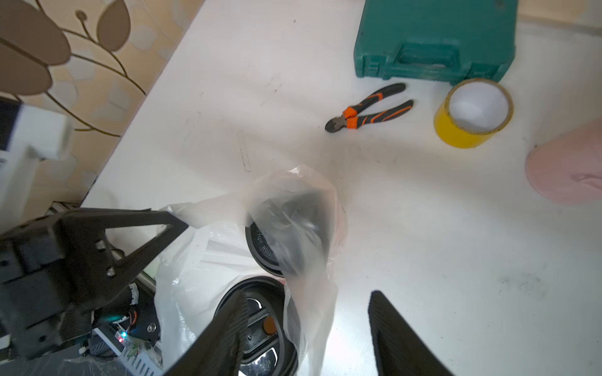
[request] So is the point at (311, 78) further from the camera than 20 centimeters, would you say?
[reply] yes
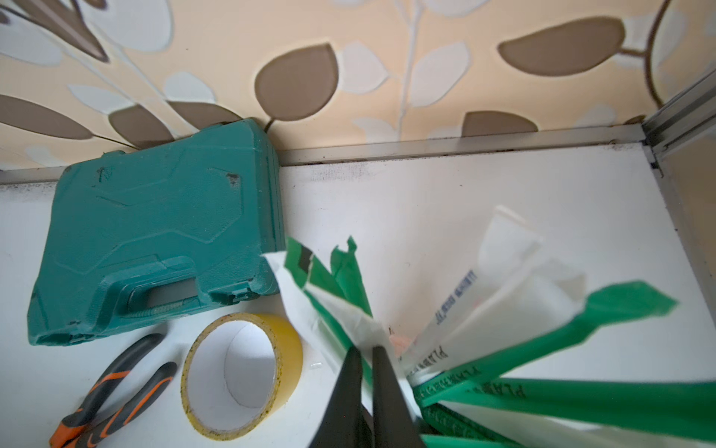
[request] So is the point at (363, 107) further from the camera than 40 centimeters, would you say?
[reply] no
